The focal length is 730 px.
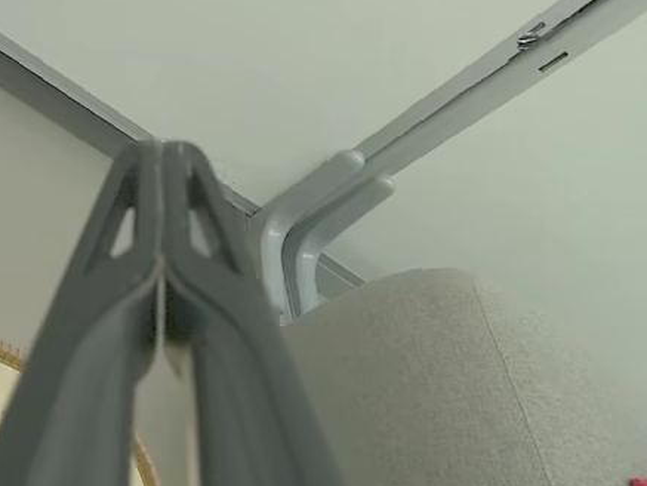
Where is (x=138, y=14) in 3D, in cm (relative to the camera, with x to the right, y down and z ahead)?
(-19.7, -25.0, 75.6)

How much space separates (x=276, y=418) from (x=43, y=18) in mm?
776

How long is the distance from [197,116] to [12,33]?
24.8cm

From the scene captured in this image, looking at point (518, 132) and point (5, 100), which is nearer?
point (5, 100)

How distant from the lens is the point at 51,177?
81.6 cm

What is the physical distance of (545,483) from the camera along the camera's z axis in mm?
611

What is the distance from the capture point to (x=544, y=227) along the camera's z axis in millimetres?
1128

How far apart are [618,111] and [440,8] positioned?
0.952 feet

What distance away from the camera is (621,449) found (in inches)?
27.25

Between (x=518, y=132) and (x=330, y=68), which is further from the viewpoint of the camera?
(x=518, y=132)

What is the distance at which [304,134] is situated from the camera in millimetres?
930

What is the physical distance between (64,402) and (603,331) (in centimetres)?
135.5

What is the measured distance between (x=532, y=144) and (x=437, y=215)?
158 millimetres

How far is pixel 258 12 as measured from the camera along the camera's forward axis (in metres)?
0.786

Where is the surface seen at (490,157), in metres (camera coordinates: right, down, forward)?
(0.210, -0.114, 1.010)

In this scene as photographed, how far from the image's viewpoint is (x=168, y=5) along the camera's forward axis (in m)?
0.755

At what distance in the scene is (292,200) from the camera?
996 millimetres

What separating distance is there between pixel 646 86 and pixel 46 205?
72.5 centimetres

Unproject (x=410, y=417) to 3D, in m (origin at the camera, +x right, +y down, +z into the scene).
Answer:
(0.067, 0.142, 0.666)

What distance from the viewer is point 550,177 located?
3.450 feet
